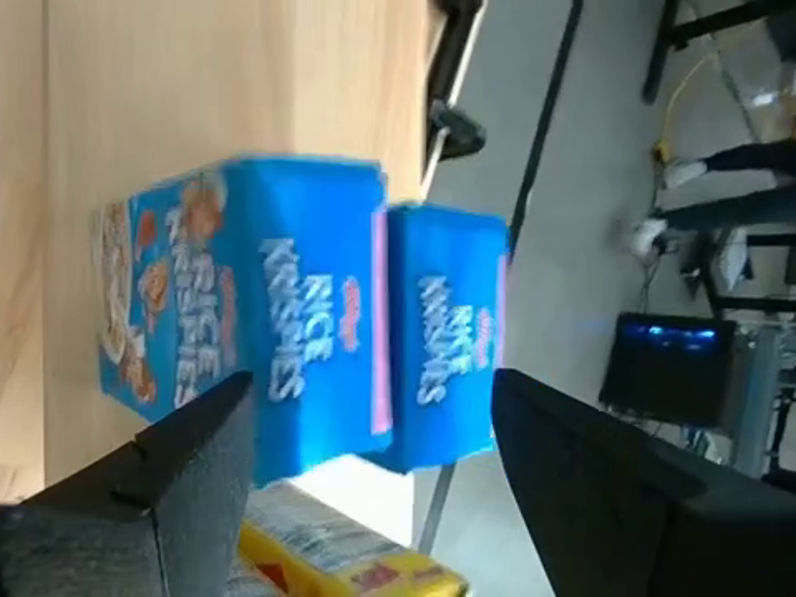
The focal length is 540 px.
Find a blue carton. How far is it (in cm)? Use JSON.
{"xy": [446, 242], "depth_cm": 14.3}
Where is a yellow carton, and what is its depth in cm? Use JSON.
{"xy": [322, 556], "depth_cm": 16.7}
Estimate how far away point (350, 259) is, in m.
0.121
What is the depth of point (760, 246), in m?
3.554
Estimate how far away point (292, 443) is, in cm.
11.6
